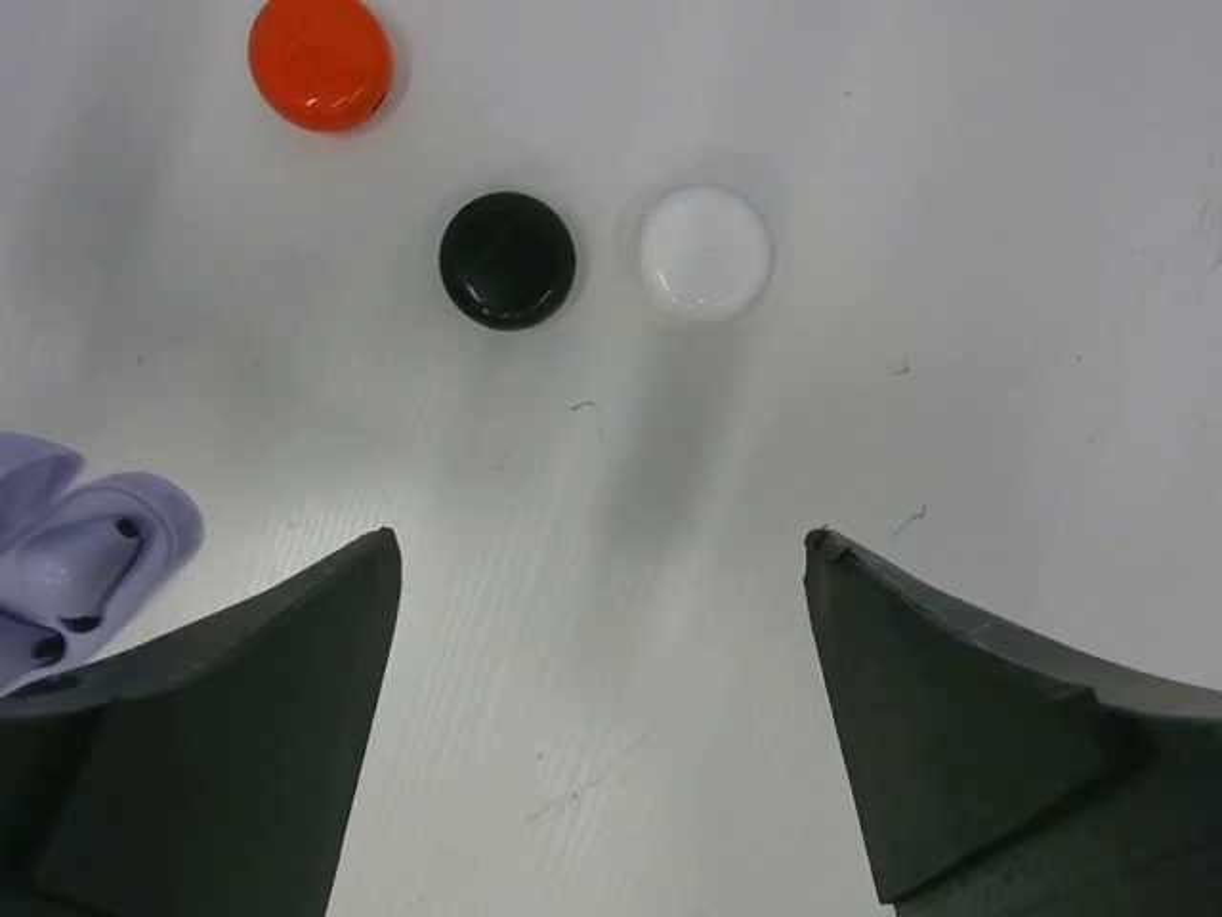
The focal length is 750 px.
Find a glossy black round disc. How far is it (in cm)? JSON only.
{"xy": [506, 247], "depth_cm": 26.1}
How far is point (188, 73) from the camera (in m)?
0.272
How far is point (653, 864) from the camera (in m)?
0.293
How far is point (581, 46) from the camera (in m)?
0.278
